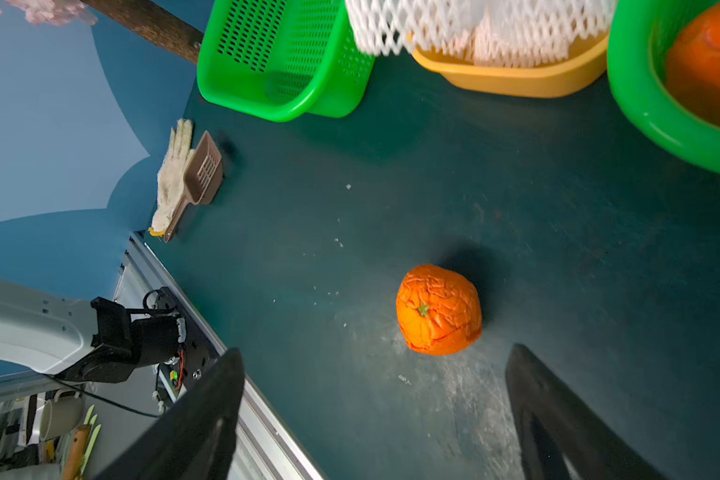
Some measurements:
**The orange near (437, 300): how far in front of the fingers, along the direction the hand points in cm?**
10.3

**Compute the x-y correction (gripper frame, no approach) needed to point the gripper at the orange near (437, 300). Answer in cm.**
4.8 right, 7.3 down

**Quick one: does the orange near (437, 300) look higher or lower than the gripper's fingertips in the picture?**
higher

